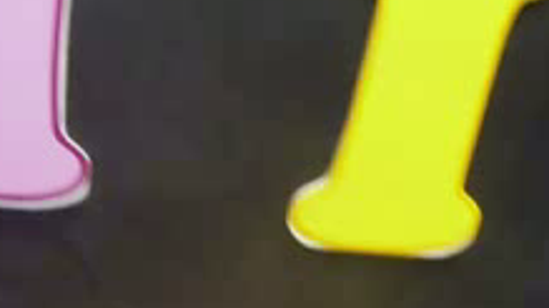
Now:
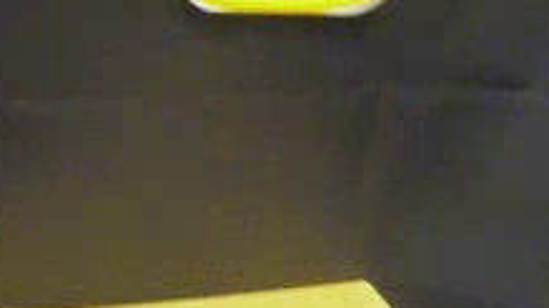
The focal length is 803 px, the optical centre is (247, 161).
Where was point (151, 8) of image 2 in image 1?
[257, 235]
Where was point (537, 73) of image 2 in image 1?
out of view
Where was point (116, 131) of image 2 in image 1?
out of view
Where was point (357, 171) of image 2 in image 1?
out of view
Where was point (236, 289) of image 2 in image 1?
out of view
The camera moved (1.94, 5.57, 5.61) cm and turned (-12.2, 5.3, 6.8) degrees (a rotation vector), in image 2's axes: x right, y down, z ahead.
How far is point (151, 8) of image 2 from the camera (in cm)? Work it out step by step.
Same point in image 1: (257, 235)
Lens distortion: too large to triangulate
Estimated depth: about 55.9 cm
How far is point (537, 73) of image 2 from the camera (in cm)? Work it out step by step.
Same point in image 1: out of view, so can't triangulate
Estimated depth: about 67.1 cm
